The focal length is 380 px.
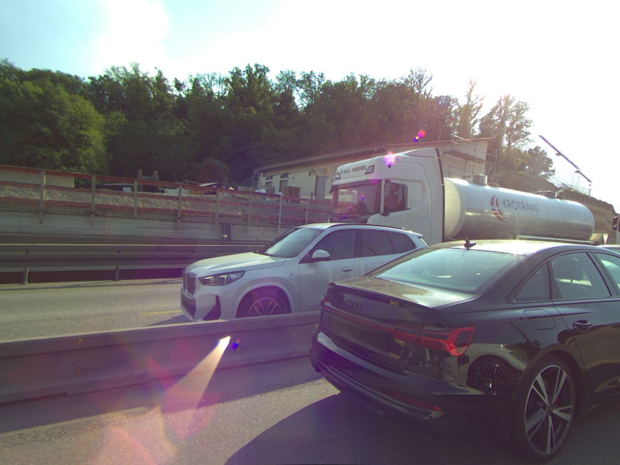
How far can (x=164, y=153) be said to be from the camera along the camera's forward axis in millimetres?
75610

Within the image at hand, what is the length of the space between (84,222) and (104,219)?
698mm

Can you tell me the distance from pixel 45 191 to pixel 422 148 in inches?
611

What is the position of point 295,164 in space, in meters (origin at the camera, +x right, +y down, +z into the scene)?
(-1.21, -5.82, 33.99)

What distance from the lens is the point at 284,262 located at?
17.8 feet

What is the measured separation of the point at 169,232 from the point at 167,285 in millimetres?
8033

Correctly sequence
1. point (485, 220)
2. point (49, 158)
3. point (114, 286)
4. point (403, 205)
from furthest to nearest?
point (49, 158) → point (485, 220) → point (403, 205) → point (114, 286)

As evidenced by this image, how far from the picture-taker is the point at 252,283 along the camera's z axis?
5.09 metres

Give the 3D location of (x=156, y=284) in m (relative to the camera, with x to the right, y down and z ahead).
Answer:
(-3.84, 1.25, 9.71)

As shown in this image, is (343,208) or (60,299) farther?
(343,208)

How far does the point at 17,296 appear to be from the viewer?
765 centimetres

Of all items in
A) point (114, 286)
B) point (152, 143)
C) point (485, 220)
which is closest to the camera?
point (114, 286)

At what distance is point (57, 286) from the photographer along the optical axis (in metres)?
8.97

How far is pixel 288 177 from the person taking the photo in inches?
1360

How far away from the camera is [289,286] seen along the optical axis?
551 cm

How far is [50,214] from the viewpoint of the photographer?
588 inches

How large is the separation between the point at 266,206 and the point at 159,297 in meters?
13.8

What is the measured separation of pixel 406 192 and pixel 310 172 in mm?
21672

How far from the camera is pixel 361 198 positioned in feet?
39.1

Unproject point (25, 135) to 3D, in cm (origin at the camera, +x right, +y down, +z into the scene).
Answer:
(-3679, -1205, 5098)

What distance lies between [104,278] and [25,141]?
5269 cm

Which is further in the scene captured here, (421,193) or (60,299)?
(421,193)
